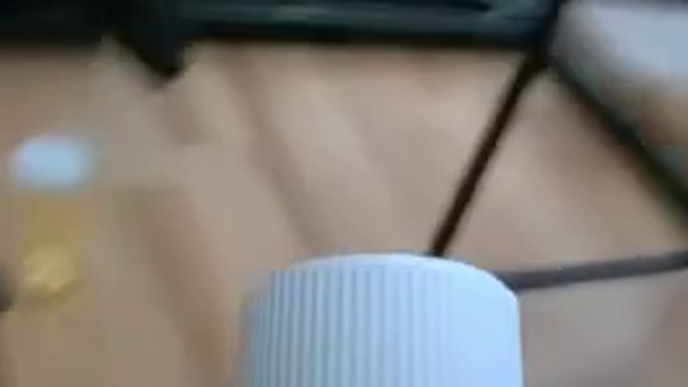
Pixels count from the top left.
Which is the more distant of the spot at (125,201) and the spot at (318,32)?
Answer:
The spot at (318,32), it's more distant.
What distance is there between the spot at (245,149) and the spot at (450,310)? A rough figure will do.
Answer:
About 36 cm.
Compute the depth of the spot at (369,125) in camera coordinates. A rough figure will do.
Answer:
Estimated at 50 cm.
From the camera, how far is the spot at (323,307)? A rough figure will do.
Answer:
The depth is 9 cm.
